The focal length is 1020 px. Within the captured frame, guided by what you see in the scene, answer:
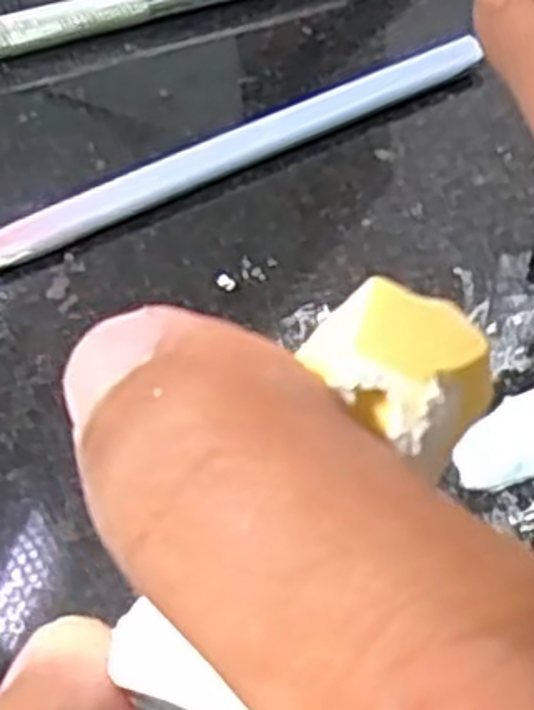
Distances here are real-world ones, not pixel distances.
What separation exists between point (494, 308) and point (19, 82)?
0.434ft

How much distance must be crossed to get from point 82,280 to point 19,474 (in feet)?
0.145

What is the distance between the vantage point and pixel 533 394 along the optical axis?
161mm

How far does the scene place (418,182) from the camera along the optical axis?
202mm

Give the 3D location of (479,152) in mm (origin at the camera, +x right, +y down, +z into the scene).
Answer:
(43, -40, 207)

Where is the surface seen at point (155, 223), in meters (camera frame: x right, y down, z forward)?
(-0.021, -0.025, 0.204)

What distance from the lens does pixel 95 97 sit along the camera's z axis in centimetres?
23.6

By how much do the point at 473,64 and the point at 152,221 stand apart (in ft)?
0.252

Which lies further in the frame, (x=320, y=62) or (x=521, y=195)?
(x=320, y=62)

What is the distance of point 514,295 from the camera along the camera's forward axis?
17.8 centimetres

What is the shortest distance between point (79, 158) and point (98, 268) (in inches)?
1.44

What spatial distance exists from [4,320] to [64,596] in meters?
0.061

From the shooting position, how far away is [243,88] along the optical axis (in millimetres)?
231

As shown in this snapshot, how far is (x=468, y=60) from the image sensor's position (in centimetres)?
22.2

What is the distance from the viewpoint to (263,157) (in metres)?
0.210

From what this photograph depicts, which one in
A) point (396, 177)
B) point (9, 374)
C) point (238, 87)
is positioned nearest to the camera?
point (9, 374)

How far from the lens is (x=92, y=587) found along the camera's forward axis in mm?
148

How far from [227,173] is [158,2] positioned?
0.210 feet

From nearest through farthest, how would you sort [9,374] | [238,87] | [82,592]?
[82,592]
[9,374]
[238,87]

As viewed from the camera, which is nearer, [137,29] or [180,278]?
[180,278]

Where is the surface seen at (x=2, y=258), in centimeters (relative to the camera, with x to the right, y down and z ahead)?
(-4.9, -1.7, 19.6)

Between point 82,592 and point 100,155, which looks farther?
point 100,155

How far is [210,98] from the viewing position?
0.231m
